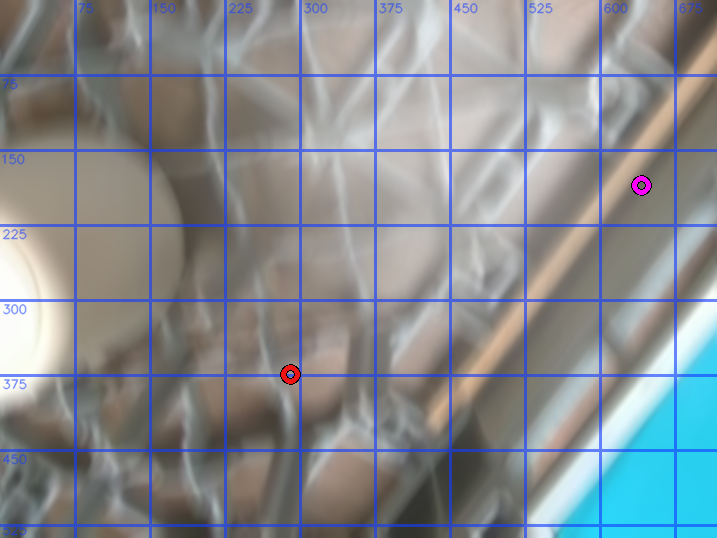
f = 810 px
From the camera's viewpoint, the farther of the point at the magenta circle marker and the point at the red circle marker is the point at the red circle marker.
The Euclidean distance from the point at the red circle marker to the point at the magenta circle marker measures 0.147 m.
